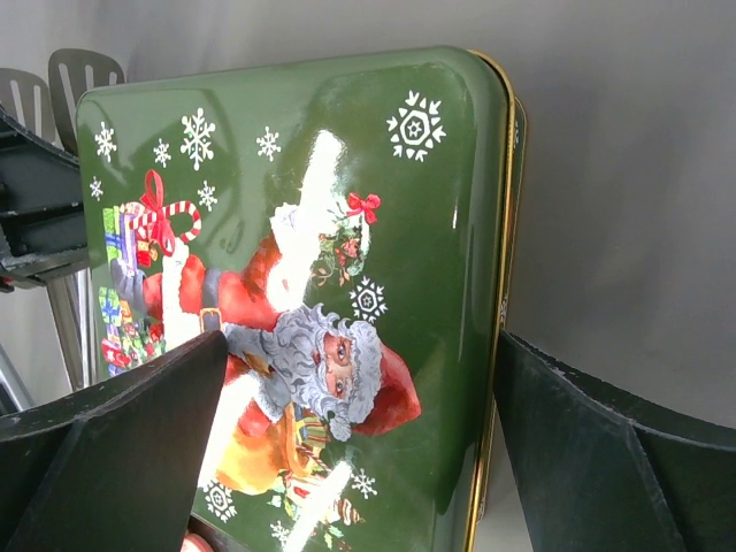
Depth ordering question: the spot at pixel (608, 453) in front of the spot at pixel (237, 426) relative to the camera?
[A] Yes
[B] No
A
Depth ordering question: the spot at pixel (616, 54) in front of the spot at pixel (559, 513) relative to the camera?
[A] No
[B] Yes
A
Depth ordering question: the spot at pixel (130, 253) in front of the spot at pixel (437, 221) relative to the camera?
[A] No
[B] Yes
A
Say the depth of the spot at pixel (407, 386).
[A] 7.9 inches
[B] 5.2 inches
B
What distance separates the spot at pixel (407, 386) from the spot at pixel (237, 426)?
[A] 4.7 inches
[B] 1.7 inches
[C] 2.8 inches
[D] 7.9 inches
C
dist the spot at pixel (616, 54) to the spot at pixel (608, 453)?
[A] 4.4 inches
[B] 2.3 inches
[C] 1.2 inches
[D] 8.5 inches
A
